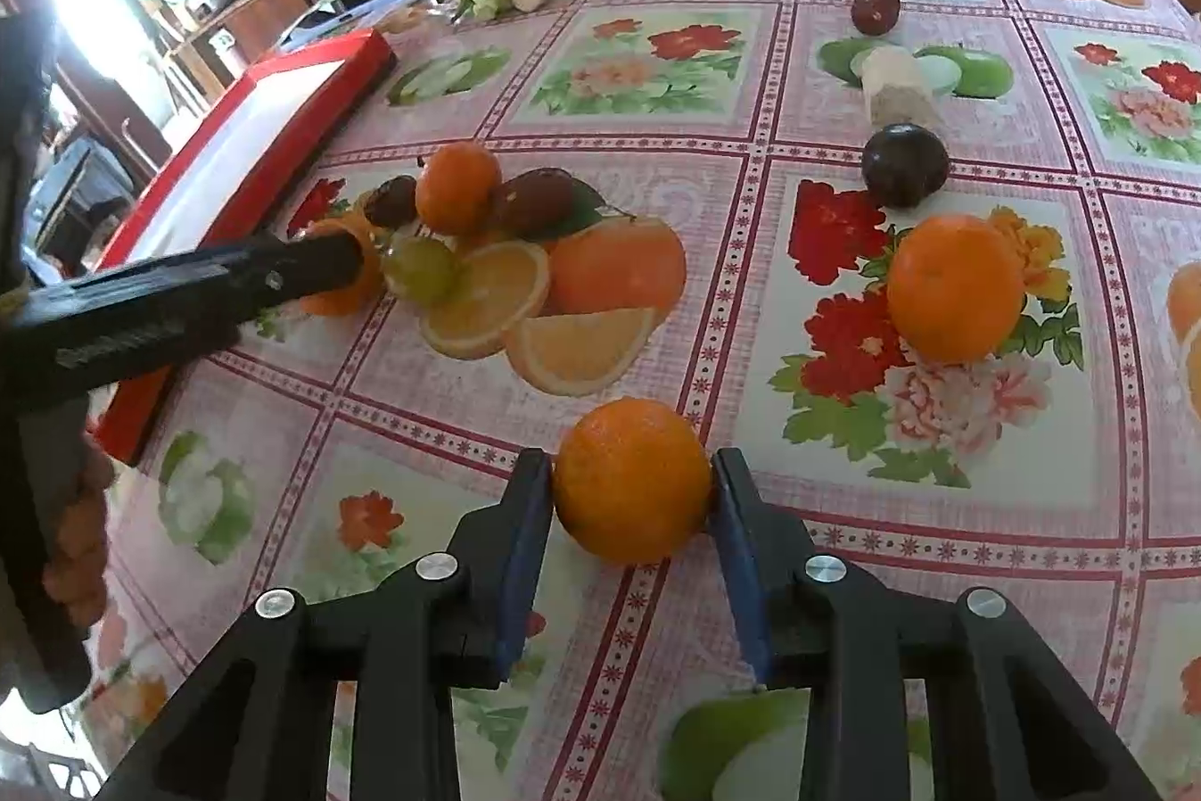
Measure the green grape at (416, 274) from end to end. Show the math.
True size ≈ 2.2 cm
Edges: (405, 298), (435, 239)
Apparent size = sqrt((435 - 405)^2 + (298 - 239)^2) = 66 px
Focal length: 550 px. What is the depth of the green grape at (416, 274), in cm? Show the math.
Depth = focal length * true size / apparent size = 550 * 2.2 / 66 = 18.3 cm
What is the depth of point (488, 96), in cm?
24.6
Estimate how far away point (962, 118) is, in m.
0.17
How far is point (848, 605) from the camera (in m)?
0.07
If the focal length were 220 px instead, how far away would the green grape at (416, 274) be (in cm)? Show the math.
Depth = focal length * true size / apparent size = 220 * 2.2 / 66 = 7.3 cm
